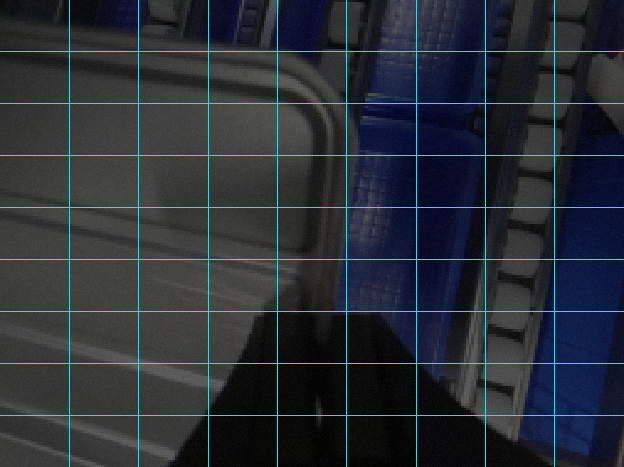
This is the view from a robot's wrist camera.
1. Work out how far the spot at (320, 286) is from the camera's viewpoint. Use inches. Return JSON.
{"result_in": 5.0}
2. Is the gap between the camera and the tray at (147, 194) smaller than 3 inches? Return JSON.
{"result": false}
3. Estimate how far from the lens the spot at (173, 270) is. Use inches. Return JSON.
{"result_in": 6.1}
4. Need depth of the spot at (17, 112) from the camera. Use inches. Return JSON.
{"result_in": 6.2}
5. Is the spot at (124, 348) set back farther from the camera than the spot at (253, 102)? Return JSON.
{"result": true}
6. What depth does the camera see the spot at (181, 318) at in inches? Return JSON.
{"result_in": 6.2}
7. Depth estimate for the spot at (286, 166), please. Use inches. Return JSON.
{"result_in": 5.4}
